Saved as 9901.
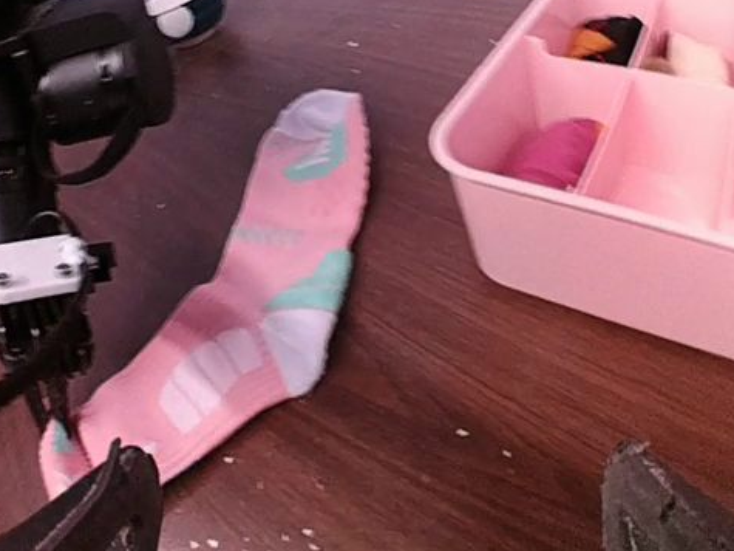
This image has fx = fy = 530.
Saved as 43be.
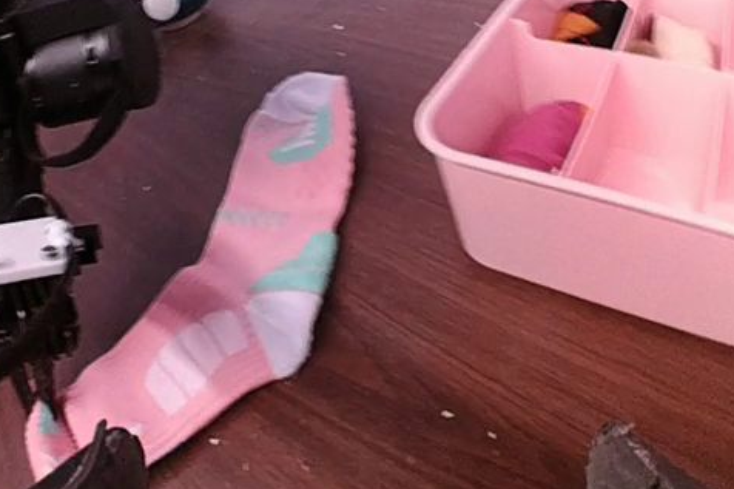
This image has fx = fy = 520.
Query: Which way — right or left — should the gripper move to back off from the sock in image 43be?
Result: right
